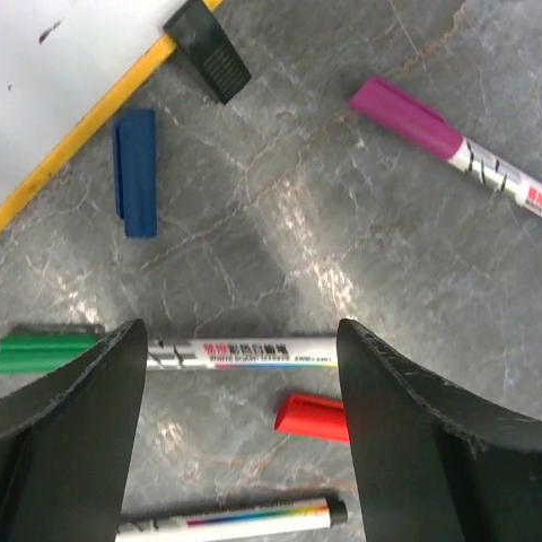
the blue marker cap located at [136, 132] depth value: 15.9 cm
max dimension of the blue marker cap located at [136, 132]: 4.1 cm
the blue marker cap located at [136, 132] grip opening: 1.4 cm
